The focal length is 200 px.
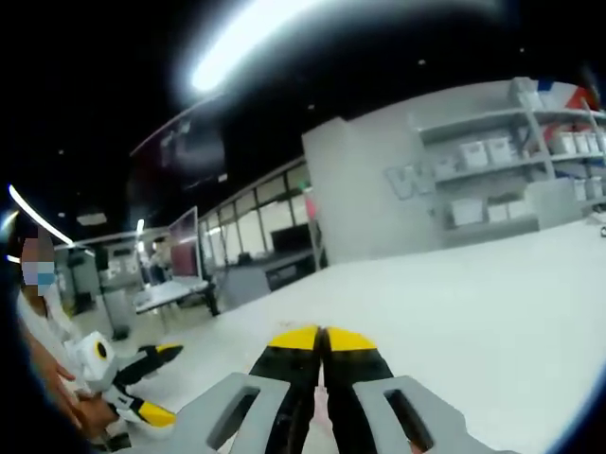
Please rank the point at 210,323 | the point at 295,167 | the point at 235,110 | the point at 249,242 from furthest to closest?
the point at 249,242 → the point at 295,167 → the point at 235,110 → the point at 210,323

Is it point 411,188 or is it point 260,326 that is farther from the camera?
point 411,188

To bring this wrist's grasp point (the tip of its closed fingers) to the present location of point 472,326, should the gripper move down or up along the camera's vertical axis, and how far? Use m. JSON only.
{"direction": "down", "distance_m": 0.108}

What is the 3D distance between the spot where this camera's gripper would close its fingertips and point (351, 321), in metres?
0.351

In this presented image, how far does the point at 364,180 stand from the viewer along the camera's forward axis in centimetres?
305.7

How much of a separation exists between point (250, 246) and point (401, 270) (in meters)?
4.529

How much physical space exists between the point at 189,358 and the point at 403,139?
333.9 centimetres

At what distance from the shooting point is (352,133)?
3.030 m

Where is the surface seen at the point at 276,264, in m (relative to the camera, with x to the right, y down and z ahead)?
(-0.508, 0.376, 2.508)

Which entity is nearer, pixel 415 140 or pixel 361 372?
pixel 361 372

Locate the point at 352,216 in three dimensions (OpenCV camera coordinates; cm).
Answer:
(59.4, -30.4, 319.6)

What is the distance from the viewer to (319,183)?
3397 mm

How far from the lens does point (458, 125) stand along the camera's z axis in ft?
5.659

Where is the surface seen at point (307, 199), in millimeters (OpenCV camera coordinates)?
(-146, -609, 3369)

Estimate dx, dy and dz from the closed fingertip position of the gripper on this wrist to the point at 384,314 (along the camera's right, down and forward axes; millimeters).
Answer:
(151, 132, 299)

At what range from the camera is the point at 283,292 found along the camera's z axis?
84.7 centimetres

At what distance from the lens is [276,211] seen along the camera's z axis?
14.353 ft

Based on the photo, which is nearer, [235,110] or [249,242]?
[235,110]

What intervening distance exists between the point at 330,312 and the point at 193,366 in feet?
1.239

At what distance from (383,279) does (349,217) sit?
256.8cm

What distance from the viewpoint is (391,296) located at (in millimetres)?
526

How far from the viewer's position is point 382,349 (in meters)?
0.293

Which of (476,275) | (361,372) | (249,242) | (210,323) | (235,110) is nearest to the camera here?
(361,372)

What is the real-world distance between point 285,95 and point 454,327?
3.190 metres

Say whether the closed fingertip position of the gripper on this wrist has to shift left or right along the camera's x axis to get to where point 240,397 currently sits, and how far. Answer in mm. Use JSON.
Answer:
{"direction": "left", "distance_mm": 34}

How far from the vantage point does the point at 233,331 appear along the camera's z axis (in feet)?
1.570

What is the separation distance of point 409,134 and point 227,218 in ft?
15.648
